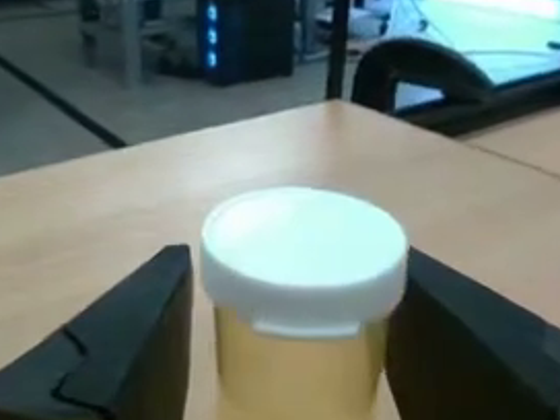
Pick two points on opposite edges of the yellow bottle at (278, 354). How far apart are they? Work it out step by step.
Actual span: about 2.3 cm
Endpoints: (217, 354), (383, 354)
Span in pixels = 383 - 217 = 166 px
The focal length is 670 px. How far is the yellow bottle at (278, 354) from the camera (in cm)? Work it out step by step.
Depth = focal length * actual span / span in pixels = 670 * 2.3 / 166 = 9.3 cm
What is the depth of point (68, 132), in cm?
273.4
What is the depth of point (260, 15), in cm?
329.0
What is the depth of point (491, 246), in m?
0.199
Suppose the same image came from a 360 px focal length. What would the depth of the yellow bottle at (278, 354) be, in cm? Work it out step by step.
Depth = focal length * actual span / span in pixels = 360 * 2.3 / 166 = 5.0 cm
